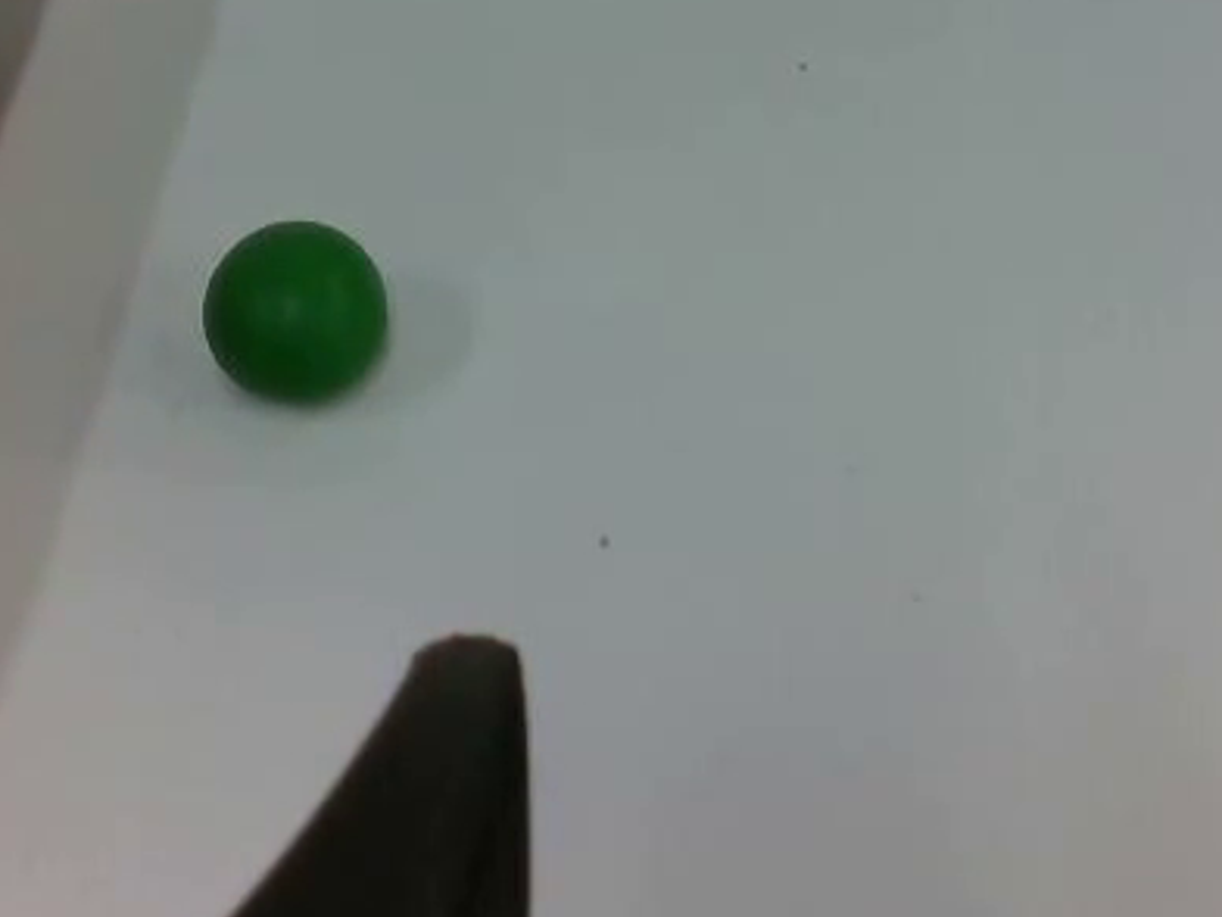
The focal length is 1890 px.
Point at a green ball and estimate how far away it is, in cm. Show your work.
Pixel: (297, 313)
Edges: (204, 313), (388, 313)
Apparent size = 388 - 204 = 184 px
Real size ≈ 4.4 cm
Depth = focal length · real size / apparent size = 1890 · 4.4 / 184 = 45.2 cm
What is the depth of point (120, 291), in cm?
49.8
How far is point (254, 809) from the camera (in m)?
0.41
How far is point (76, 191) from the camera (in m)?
0.52
